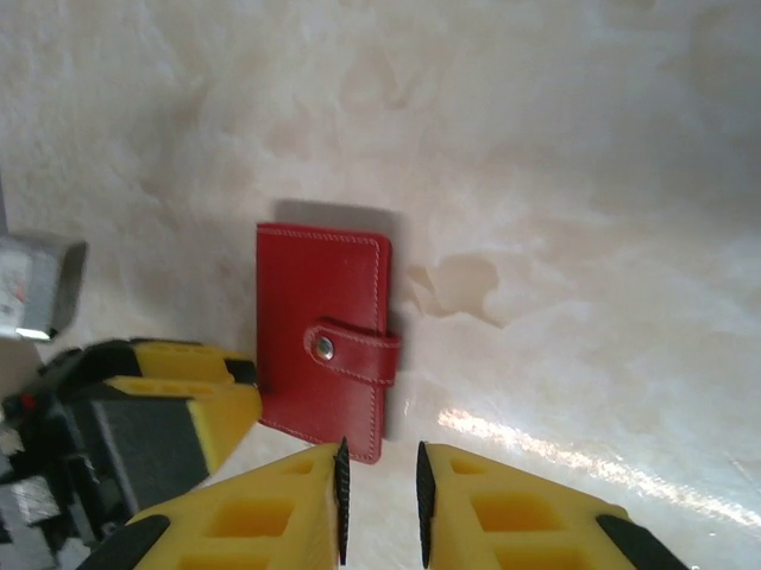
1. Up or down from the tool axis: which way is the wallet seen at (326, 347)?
Move down.
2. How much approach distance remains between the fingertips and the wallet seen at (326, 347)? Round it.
0.10 m ahead.
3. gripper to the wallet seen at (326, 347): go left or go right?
Left, judging by the image.
